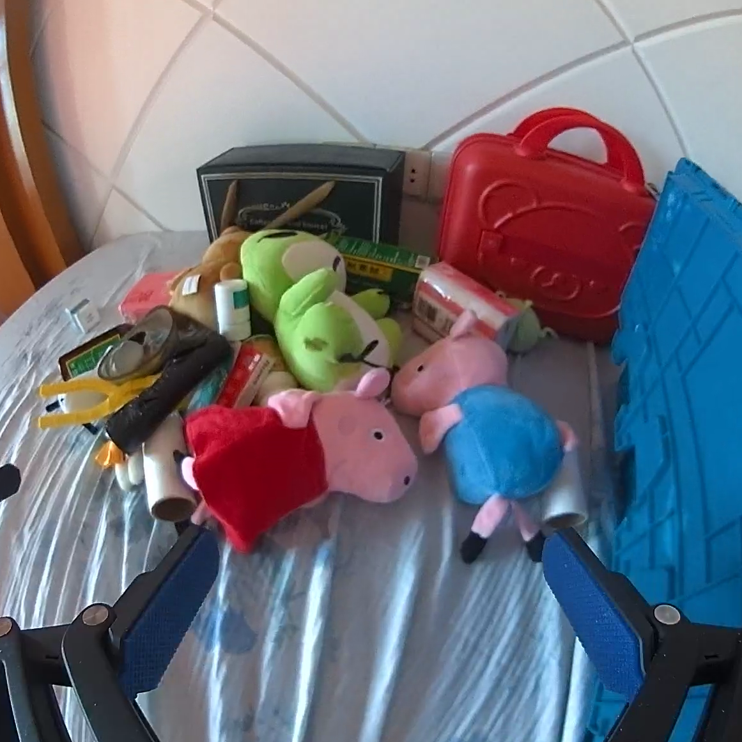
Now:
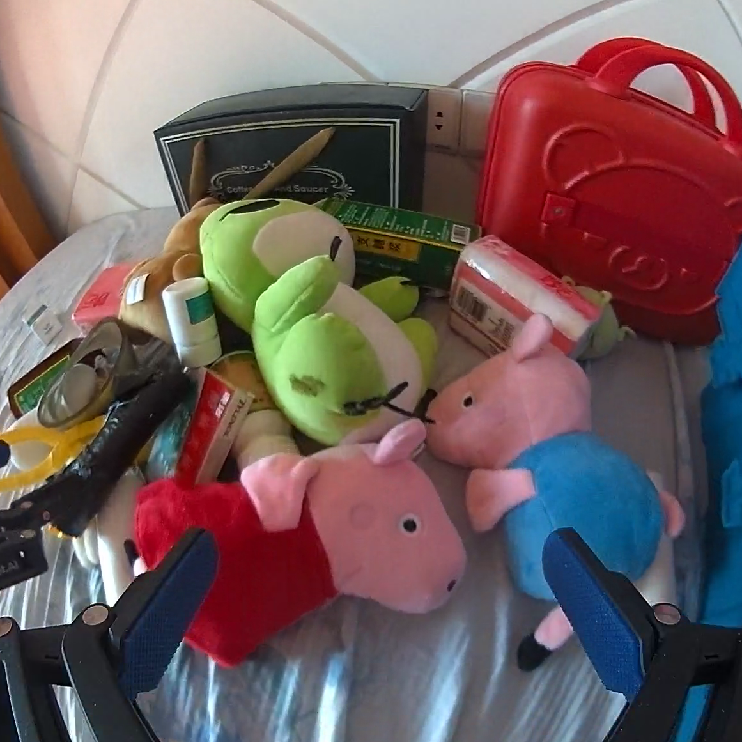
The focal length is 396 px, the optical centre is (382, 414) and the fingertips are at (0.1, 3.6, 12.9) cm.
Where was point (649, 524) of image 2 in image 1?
[545, 437]
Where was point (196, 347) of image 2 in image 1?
[235, 326]
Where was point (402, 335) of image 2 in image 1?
[378, 328]
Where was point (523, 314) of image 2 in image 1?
[459, 312]
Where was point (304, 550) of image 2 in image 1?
[308, 443]
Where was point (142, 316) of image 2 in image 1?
[191, 305]
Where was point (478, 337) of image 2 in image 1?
[432, 334]
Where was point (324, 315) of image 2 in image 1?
[328, 303]
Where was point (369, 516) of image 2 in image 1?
[351, 425]
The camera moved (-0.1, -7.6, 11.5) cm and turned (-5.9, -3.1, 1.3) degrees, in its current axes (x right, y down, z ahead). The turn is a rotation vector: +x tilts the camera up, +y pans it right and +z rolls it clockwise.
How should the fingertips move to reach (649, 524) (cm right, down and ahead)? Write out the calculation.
Match in image 1: (545, 437)
Lens distortion: too large to triangulate
Depth by eye ≈ 17.6 cm
Right of the camera ≈ 14.8 cm
Down from the camera ≈ 6.1 cm
From the fingertips = (right, down, depth) − fingertips = (14.8, 6.1, 17.6) − (0.1, 3.6, 12.9) = (14.7, 2.5, 4.7) cm
Between the fingers? no
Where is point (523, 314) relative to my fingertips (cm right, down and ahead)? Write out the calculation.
Match in image 1: (459, 312)
Lens distortion: small
With the camera's turn undone = (459, 312) rotated by (5.9, 3.1, -1.3) degrees = (482, 264)
Parallax in y = 264 − 314 = -50 px
Pixels from centre = 264 − 414 = -150 px
Depth = (focal length × move down − pixels from centre × move ahead) ÷ parallax = (396 × (-7.6) − (-150) × 11.5) ÷ (-50) = (-3009.6 − (-1725)) ÷ (-50) = -1284.6 ÷ (-50) = 25.7 cm
Right of the camera ≈ 9.9 cm
Down from the camera ≈ -7.0 cm
From the fingertips = (right, down, depth) − fingertips = (9.9, -7.0, 25.7) − (0.1, 3.6, 12.9) = (9.8, -10.6, 12.8) cm
Between the fingers? no
